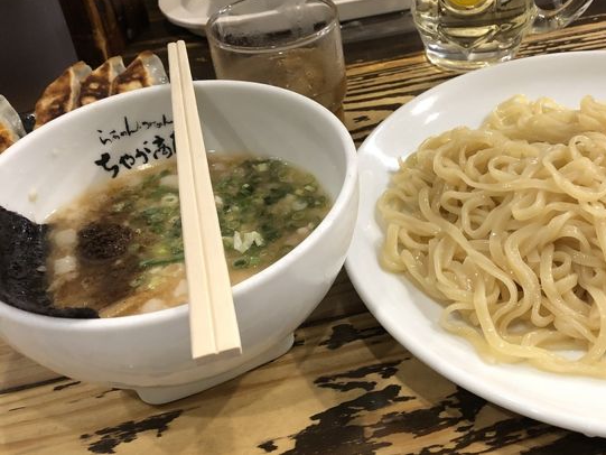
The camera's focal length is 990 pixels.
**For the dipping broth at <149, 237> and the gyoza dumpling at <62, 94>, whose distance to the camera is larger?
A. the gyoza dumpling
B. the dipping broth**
A

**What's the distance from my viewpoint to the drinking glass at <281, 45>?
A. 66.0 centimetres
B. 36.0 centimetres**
A

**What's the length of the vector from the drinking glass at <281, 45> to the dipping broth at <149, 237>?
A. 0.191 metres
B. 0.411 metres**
A

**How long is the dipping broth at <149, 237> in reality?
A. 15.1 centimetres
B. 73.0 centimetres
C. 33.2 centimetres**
A

